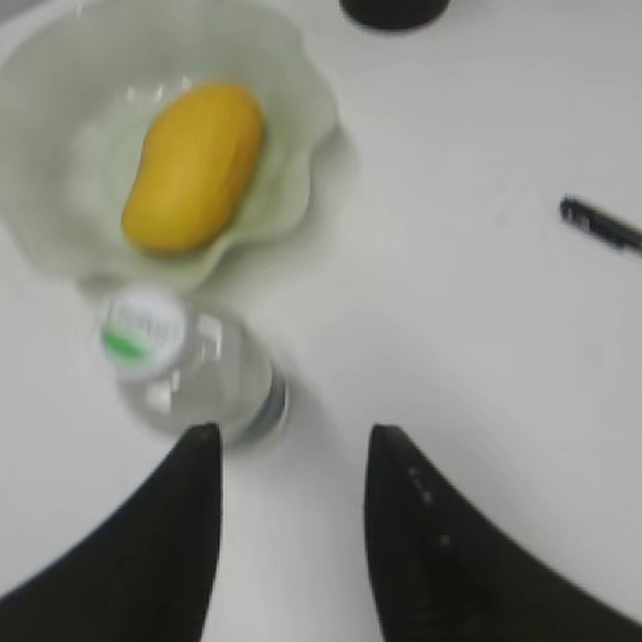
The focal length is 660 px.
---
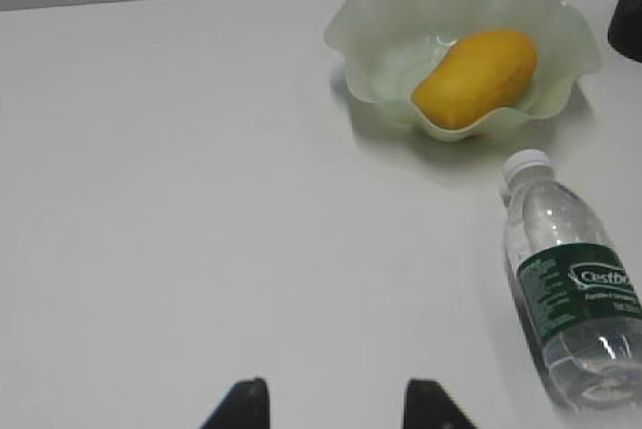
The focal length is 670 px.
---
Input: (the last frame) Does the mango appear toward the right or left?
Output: right
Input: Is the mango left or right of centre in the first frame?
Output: left
